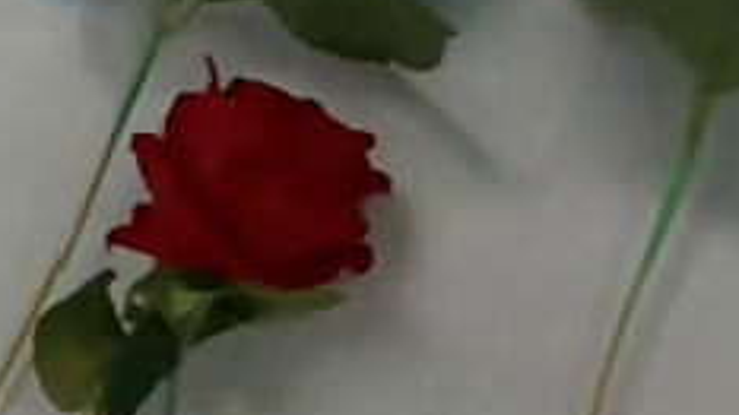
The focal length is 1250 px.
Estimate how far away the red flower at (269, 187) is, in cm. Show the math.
True size ≈ 7.5 cm
Endpoints: (133, 154), (364, 211)
Apparent size = √((364 - 133)² + (211 - 154)²) = 238 px
Depth = focal length · true size / apparent size = 1250 · 7.5 / 238 = 39.4 cm
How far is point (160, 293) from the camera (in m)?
0.392
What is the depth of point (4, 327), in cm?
46.1
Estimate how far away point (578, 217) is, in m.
0.401
